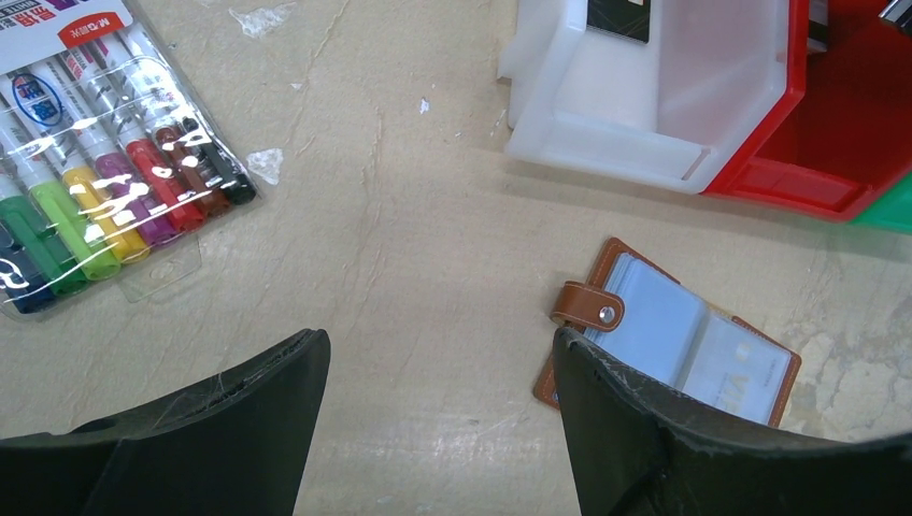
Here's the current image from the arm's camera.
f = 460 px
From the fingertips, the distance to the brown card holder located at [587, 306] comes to 12 cm.
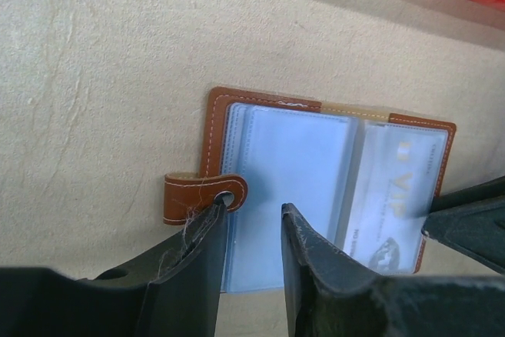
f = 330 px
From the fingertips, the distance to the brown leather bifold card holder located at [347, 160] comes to 6 cm.
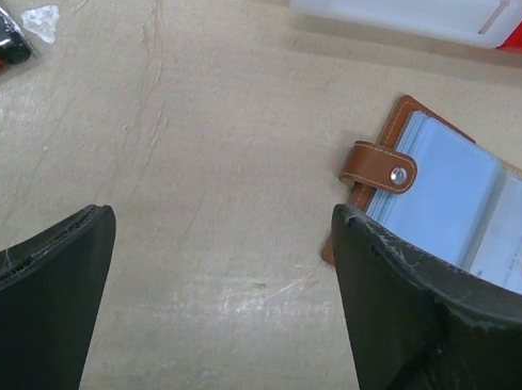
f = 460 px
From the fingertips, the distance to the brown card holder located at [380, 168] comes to 12 cm.
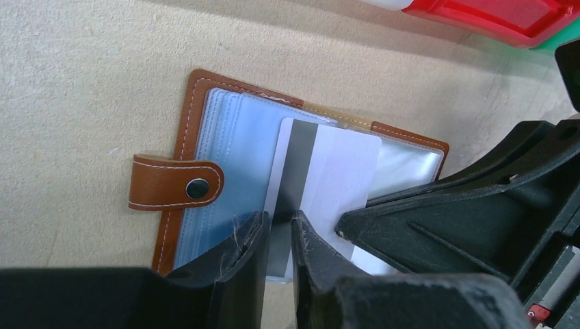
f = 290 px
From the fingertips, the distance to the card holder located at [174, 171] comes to 6 cm.
